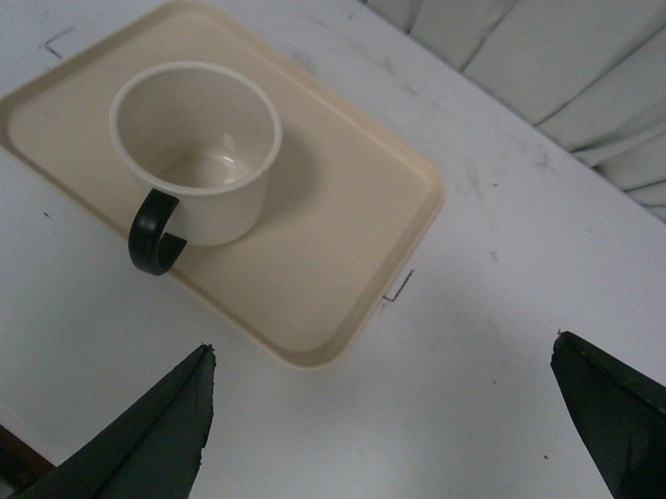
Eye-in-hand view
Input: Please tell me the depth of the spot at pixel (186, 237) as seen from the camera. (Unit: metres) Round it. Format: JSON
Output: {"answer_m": 0.27}
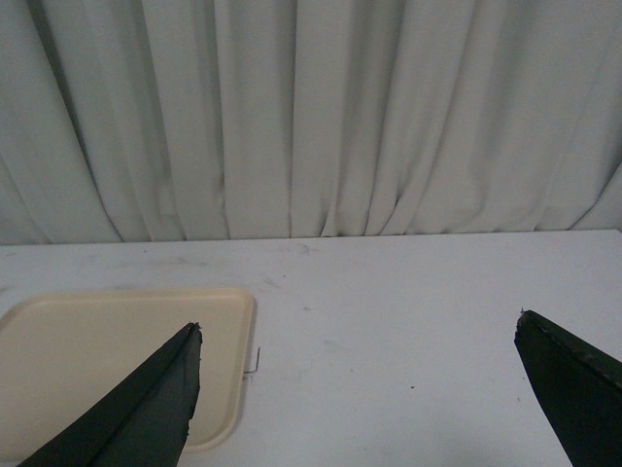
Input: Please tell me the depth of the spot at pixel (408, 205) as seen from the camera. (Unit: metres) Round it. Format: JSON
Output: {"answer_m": 0.60}
